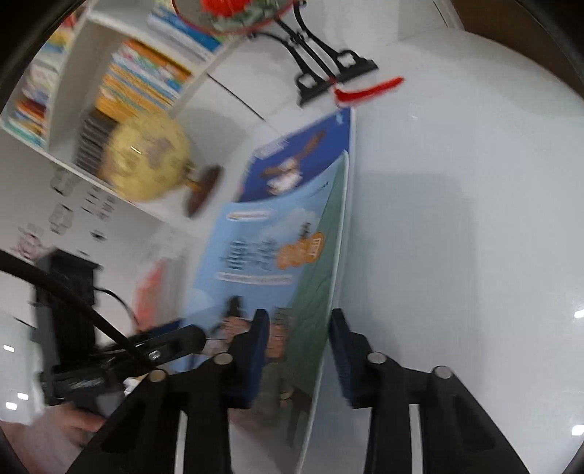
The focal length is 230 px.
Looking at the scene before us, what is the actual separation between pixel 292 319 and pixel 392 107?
0.794ft

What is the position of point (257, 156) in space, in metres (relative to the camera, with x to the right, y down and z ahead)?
(-0.056, -0.150, 0.307)

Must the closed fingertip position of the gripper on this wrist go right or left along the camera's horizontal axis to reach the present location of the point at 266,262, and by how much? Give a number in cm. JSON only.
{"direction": "left", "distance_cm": 2.5}

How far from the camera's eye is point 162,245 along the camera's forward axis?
1.845ft

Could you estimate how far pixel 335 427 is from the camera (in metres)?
0.117

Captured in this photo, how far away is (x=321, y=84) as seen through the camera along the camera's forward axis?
0.961 ft

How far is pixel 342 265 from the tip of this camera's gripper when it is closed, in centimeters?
5.9

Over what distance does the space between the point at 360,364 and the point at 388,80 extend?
32.1 cm

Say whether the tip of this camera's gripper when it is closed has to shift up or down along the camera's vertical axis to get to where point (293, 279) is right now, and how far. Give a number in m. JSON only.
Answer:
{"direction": "up", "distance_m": 0.021}

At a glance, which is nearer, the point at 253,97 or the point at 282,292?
the point at 282,292

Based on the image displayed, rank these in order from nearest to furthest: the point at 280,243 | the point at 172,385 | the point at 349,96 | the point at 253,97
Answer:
the point at 172,385, the point at 280,243, the point at 349,96, the point at 253,97

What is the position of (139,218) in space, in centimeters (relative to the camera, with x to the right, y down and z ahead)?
(-136.5, -34.5, 162.5)

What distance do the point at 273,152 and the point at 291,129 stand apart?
7.5 centimetres

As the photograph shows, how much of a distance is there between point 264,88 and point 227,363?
478mm

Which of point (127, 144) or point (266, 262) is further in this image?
point (127, 144)

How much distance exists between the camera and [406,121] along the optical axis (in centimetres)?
17.3

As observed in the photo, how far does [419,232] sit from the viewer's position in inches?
5.31

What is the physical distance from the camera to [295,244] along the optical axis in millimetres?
176

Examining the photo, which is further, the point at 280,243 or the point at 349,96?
the point at 349,96

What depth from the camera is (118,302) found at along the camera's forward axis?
1.289m

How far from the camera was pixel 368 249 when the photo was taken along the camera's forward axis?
0.157 metres

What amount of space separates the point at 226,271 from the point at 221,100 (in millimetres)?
390

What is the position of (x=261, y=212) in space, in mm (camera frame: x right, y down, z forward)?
(-34, -47, 227)

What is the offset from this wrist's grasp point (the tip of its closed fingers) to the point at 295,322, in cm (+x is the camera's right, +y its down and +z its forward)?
(0.0, 0.6, 1.5)

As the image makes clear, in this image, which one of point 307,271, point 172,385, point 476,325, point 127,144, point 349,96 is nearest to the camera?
point 172,385

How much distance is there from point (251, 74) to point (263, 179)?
0.911ft

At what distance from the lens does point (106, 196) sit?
1379 millimetres
